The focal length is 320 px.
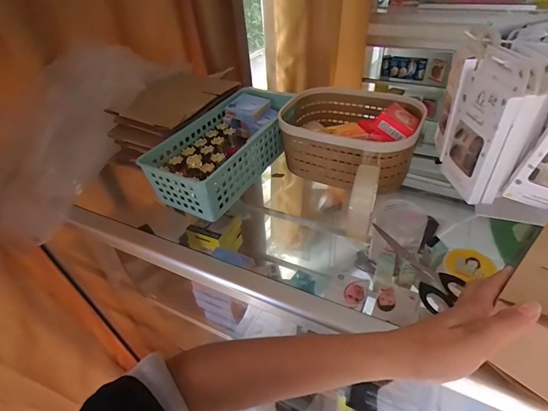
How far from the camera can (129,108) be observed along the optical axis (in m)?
0.566

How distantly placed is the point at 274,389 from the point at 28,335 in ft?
2.152

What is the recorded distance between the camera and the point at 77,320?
72.3cm

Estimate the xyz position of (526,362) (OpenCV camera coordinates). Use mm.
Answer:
(200, 125, 255)

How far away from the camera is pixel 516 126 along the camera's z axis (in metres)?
0.293

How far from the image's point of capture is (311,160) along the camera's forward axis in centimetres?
51.0

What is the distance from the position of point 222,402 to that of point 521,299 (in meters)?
0.258

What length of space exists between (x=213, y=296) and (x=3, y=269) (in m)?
0.419

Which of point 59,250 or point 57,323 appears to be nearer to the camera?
point 57,323

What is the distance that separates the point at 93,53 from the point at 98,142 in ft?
0.508

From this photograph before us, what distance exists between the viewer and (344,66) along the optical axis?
4.671 ft

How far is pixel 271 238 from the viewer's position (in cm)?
182.1

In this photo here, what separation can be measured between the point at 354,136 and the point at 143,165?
0.319 m

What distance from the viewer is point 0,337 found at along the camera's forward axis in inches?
25.30

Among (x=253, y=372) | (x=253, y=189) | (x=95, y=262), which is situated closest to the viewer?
(x=253, y=372)

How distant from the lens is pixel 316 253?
1.587m

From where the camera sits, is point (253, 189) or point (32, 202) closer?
point (32, 202)

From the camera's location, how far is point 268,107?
0.610 meters

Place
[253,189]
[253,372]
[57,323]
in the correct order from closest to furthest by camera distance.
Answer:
[253,372] → [57,323] → [253,189]

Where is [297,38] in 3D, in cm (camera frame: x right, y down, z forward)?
(7.7, -54.9, 105.5)

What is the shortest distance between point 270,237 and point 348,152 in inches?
53.66

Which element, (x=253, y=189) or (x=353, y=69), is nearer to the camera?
(x=253, y=189)

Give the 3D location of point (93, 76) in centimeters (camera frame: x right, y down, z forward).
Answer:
(-32.6, -23.2, 57.9)
